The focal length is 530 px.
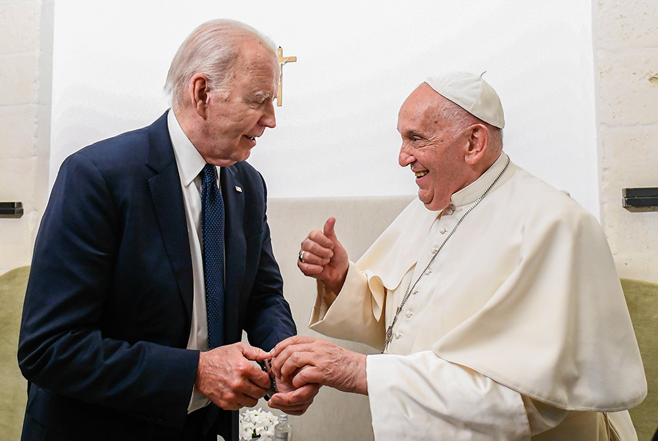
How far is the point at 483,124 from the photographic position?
210cm

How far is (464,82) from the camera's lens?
7.02ft

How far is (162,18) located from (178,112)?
254cm

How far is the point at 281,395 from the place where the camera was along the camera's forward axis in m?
1.68

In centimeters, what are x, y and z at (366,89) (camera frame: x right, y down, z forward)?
(24, -83, 337)

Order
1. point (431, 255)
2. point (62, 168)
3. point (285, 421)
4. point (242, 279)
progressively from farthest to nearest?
1. point (285, 421)
2. point (431, 255)
3. point (242, 279)
4. point (62, 168)

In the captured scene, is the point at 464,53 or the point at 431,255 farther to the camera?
the point at 464,53

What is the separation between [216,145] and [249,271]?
465mm

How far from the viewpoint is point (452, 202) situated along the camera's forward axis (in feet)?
7.25

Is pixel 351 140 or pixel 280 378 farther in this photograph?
pixel 351 140

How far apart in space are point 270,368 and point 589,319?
1037mm

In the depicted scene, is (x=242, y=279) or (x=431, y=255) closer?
(x=242, y=279)

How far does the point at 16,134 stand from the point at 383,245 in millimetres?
2815

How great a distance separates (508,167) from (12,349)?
3.12 m

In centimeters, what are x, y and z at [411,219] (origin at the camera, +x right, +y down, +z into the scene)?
(40, 0, 258)

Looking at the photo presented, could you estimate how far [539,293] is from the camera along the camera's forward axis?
67.7 inches

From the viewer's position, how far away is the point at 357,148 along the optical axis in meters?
3.37

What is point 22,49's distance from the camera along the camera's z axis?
148 inches

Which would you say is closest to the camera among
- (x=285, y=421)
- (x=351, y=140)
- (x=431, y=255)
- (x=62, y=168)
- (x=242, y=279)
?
(x=62, y=168)

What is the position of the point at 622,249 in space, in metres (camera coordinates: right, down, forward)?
(1.45, 0.14, 2.63)

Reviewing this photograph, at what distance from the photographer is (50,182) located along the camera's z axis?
3857 millimetres

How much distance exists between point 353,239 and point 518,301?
158cm

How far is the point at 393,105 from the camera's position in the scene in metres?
3.30
